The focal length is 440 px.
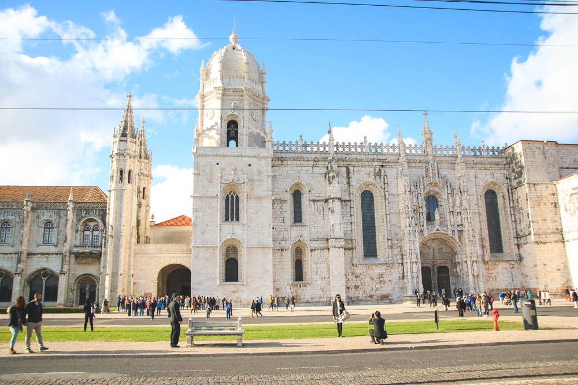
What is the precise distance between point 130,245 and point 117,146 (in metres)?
9.42

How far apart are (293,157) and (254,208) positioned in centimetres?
599

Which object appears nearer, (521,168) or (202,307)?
(202,307)

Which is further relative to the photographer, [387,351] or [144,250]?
[144,250]

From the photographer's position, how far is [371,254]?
38.1 meters

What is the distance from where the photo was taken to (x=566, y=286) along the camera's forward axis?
3769 cm

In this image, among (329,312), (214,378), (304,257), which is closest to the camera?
(214,378)

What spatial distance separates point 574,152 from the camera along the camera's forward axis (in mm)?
41375

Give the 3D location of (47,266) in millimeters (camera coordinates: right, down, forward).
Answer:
(-22414, 6872, 40750)

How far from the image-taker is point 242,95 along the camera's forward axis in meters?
38.7

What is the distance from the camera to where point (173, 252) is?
37312mm

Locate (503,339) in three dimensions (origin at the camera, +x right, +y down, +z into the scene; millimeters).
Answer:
(7257, 4975, 14867)

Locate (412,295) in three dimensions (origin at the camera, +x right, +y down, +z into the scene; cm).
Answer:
(1009, 846, 3588)

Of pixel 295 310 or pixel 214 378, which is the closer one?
pixel 214 378

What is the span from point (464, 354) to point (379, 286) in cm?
2512

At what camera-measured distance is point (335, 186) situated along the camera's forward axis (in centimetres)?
3712

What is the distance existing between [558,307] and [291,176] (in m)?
22.0

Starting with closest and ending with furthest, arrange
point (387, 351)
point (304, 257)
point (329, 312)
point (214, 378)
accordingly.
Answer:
point (214, 378) → point (387, 351) → point (329, 312) → point (304, 257)

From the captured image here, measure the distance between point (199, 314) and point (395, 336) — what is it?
17.3 metres

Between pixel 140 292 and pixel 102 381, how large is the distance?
29041 millimetres

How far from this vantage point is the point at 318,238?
121 feet

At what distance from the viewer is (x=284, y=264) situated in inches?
1426

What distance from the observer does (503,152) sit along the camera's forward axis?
138 feet
